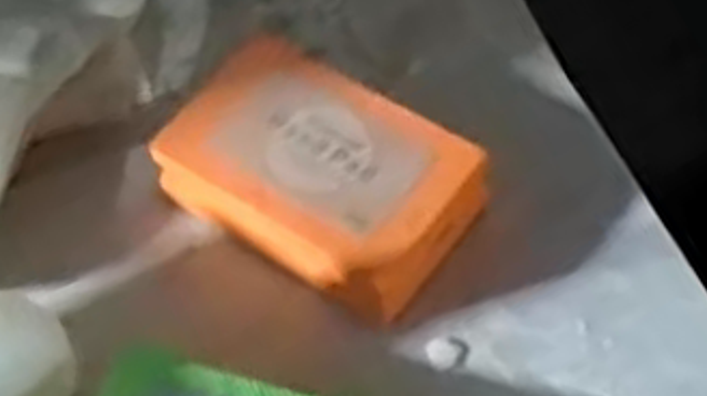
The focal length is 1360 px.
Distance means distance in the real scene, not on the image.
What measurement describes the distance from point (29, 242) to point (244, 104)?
8.8 cm

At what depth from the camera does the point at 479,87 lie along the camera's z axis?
48.1cm

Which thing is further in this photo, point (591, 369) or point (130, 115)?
point (130, 115)

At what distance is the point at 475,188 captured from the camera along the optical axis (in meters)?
0.42

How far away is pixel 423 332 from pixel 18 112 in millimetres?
150

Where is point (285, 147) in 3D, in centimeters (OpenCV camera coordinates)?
(-2.1, -1.6, 42.8)

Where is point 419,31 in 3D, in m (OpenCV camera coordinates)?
(0.024, -0.062, 0.503)

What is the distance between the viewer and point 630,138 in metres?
1.72

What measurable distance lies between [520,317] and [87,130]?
169 millimetres

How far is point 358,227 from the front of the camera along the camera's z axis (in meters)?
0.41

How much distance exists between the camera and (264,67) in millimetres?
447

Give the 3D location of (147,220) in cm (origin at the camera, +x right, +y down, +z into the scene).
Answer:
(-6.9, 0.8, 45.6)

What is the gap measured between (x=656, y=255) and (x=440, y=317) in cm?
7.2

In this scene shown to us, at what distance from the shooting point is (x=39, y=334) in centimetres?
38.2

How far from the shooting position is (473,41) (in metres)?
0.50

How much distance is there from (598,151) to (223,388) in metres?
0.16

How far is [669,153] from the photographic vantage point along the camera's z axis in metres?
1.65

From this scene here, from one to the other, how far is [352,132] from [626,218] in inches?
3.69

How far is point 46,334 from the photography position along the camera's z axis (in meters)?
0.39

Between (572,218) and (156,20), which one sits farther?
(156,20)

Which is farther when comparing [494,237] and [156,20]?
[156,20]
